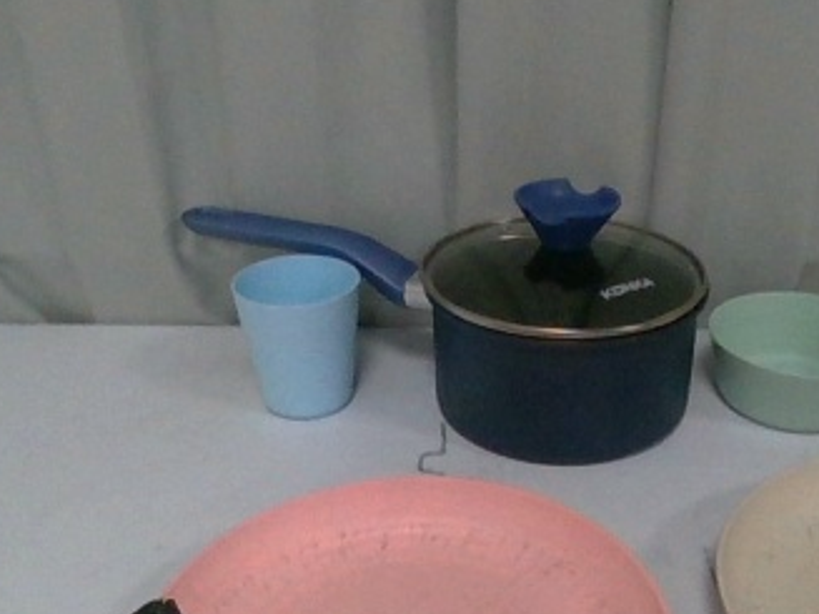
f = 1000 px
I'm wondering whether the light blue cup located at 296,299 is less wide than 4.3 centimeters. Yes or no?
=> No
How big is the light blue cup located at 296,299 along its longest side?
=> Approximately 10.1 centimeters
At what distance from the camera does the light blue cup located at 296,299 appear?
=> Approximately 63.1 centimeters
